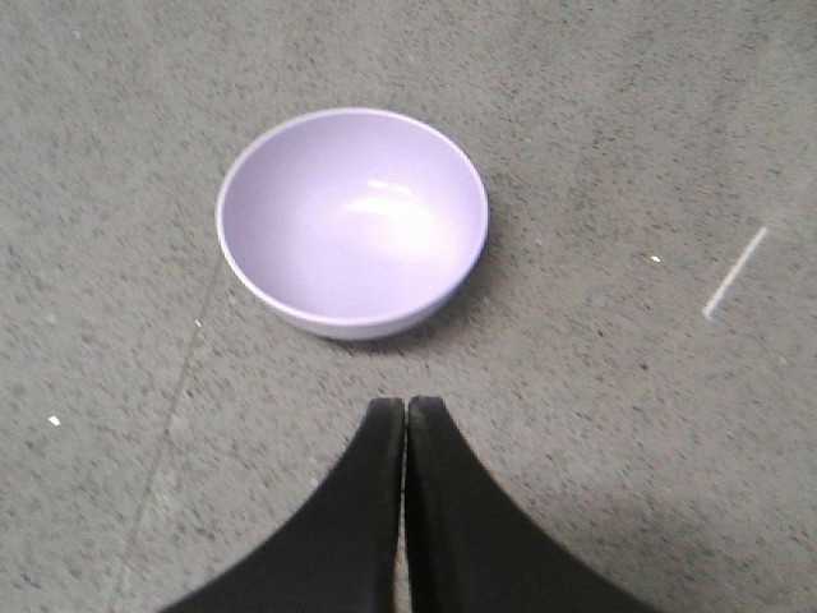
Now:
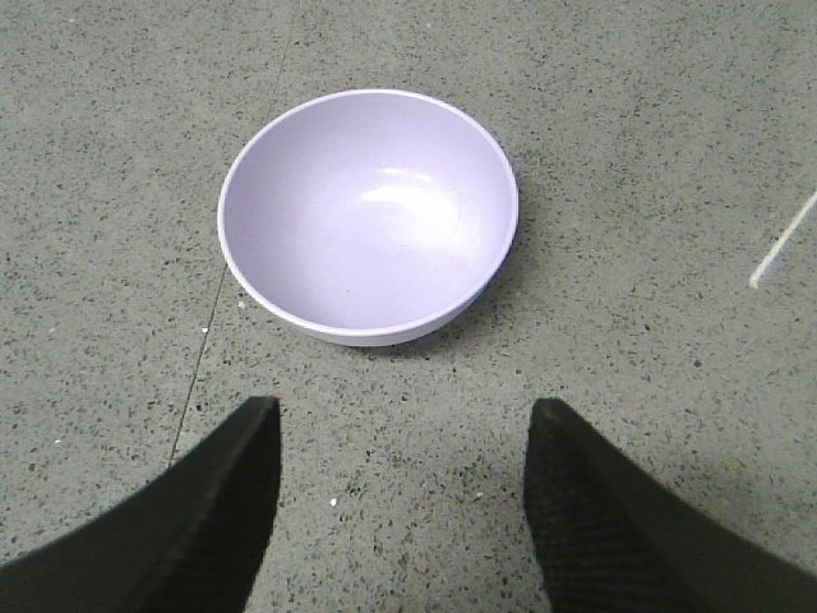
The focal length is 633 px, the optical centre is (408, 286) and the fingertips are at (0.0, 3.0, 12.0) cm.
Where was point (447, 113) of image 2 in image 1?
[428, 135]
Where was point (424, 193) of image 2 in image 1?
[404, 206]
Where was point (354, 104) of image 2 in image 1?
[342, 122]
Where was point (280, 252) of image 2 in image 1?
[271, 251]
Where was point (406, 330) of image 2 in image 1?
[385, 322]
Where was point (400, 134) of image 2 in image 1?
[384, 152]
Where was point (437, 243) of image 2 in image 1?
[414, 252]
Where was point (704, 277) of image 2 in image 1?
[651, 291]
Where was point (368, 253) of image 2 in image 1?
[352, 257]
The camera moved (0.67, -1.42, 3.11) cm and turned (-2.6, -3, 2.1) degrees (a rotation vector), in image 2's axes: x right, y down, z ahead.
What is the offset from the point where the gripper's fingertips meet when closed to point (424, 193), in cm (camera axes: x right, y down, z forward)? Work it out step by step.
In image 1: (404, 206)
Lens distortion: small
Without the rotation = (404, 206) rotated by (2.6, 3, -2.1) degrees = (434, 176)
Parallax in y = 176 - 193 = -17 px
Pixels from centre = 176 - 286 = -110 px
Depth = (focal length * move down - pixels from centre * move ahead) / parallax = (633 * (-1.42) - (-110) * 3.11) / (-17) = (-898.86 - (-342.1)) / (-17) = -556.76 / (-17) = 32.8 cm
Right of the camera = (x - centre x) * depth / focal length = (424 - 408) * 32.8 / 633 = 0.8 cm
Down from the camera = (y - centre y) * depth / focal length = (193 - 286) * 32.8 / 633 = -4.8 cm
From the fingertips = (right, down, depth) - fingertips = (0.8, -4.8, 32.8) - (0.0, 3.0, 12.0) = (0.8, -7.8, 20.8) cm
Between the fingers? no
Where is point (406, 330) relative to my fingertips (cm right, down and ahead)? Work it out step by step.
In image 1: (385, 322)
Lens distortion: small
Without the rotation = (385, 322) rotated by (2.6, 3, -2.1) degrees = (419, 293)
Parallax in y = 293 - 330 = -37 px
Pixels from centre = 293 - 286 = 7 px
Depth = (focal length * move down - pixels from centre * move ahead) / parallax = (633 * (-1.42) - 7 * 3.11) / (-37) = (-898.86 - 21.77) / (-37) = -920.63 / (-37) = 24.9 cm
Right of the camera = (x - centre x) * depth / focal length = (406 - 408) * 24.9 / 633 = -0.1 cm
Down from the camera = (y - centre y) * depth / focal length = (330 - 286) * 24.9 / 633 = 1.7 cm
From the fingertips = (right, down, depth) - fingertips = (-0.1, 1.7, 24.9) - (0.0, 3.0, 12.0) = (-0.1, -1.3, 12.9) cm
Between the fingers? no
